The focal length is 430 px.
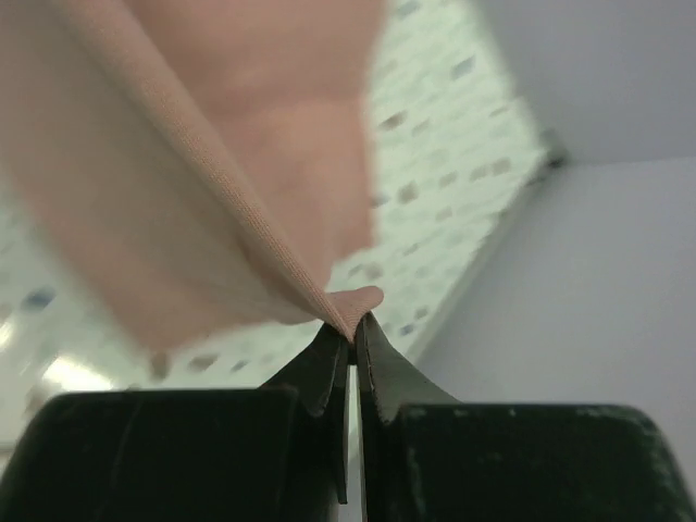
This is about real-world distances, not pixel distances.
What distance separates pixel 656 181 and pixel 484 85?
234mm

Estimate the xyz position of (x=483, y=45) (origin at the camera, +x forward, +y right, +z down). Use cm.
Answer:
(49.9, 14.9, -26.2)

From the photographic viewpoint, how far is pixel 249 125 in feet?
1.16

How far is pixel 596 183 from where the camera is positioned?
0.55 meters

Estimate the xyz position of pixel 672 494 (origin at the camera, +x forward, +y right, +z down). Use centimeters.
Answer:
(3.0, 2.2, 1.6)

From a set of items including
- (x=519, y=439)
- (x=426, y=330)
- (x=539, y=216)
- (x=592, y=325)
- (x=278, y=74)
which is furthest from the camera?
(x=539, y=216)

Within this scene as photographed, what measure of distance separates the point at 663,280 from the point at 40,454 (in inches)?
19.53

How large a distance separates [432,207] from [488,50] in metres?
0.19

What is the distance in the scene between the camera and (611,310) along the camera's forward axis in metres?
0.42

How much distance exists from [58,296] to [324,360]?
29.0 centimetres

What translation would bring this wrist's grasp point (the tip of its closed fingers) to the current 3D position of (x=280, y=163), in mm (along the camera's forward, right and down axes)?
(226, -66, -109)

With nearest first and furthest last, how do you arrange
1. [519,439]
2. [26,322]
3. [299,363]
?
[519,439] < [299,363] < [26,322]

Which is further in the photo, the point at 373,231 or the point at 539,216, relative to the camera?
the point at 539,216

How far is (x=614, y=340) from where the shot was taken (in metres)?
0.40

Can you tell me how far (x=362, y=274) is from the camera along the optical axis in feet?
1.54

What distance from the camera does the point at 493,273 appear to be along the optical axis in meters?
0.56

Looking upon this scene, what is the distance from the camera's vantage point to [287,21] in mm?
344

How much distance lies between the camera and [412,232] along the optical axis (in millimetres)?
512

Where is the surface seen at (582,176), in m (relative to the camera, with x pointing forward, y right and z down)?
(0.569, 0.302, -0.122)

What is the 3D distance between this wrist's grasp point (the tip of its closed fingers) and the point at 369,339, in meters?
0.04

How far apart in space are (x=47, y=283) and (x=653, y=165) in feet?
2.03

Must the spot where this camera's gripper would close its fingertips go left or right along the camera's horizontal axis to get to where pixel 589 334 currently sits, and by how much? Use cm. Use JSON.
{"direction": "right", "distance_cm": 23.3}

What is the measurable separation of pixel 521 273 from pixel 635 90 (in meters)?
0.23

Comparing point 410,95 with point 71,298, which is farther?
point 410,95

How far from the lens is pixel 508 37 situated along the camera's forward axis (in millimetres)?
475

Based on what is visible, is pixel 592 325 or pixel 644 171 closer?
pixel 592 325

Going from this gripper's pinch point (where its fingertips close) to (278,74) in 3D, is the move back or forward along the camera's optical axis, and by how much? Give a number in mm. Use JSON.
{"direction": "forward", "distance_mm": 204}
